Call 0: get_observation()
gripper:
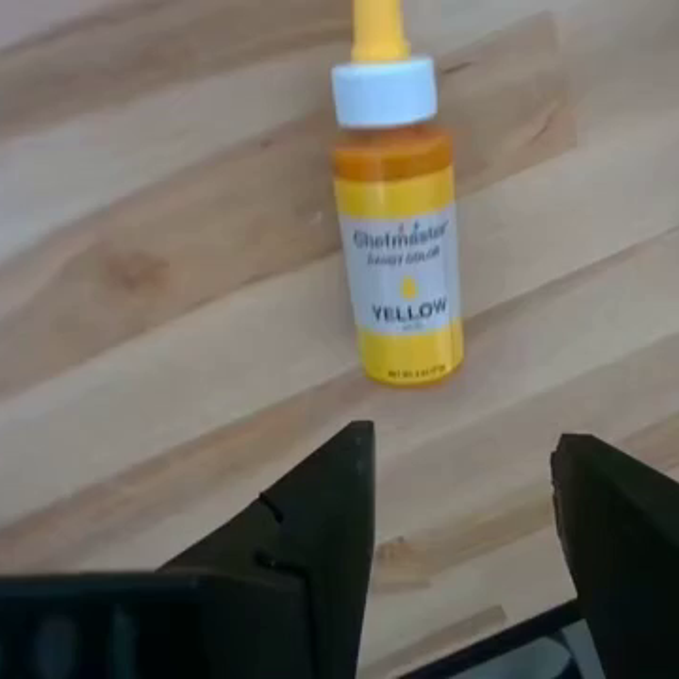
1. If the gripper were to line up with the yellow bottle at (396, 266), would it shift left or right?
left
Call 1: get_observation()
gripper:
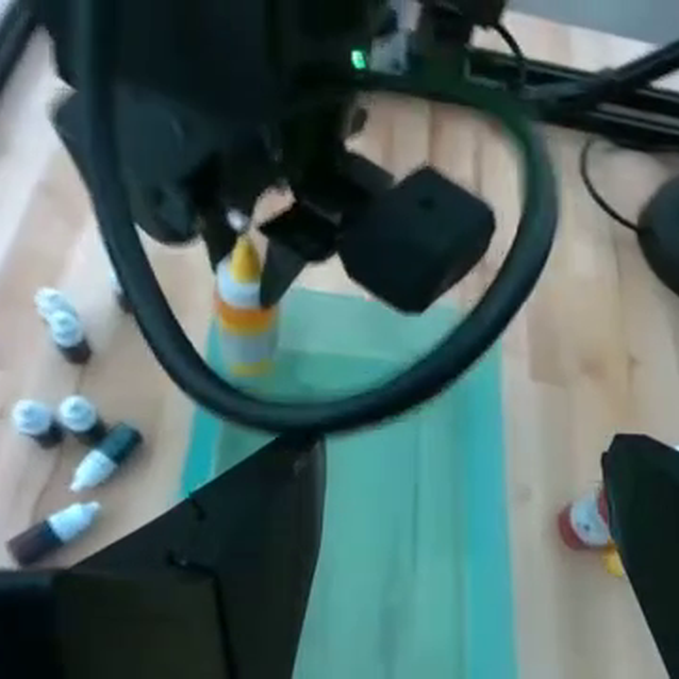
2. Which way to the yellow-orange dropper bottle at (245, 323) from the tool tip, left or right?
left
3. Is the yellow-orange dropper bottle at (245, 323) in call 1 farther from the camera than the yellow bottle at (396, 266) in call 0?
Yes.
